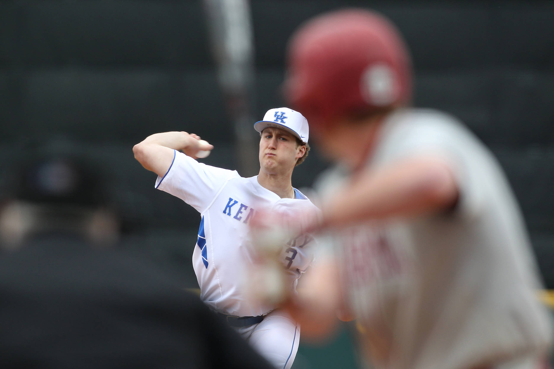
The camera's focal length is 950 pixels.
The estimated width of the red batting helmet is 0.21 m.
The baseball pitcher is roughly 0.42 m across.
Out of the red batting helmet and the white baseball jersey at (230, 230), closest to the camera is the red batting helmet.
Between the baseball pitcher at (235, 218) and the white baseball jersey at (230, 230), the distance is 0.05 m.
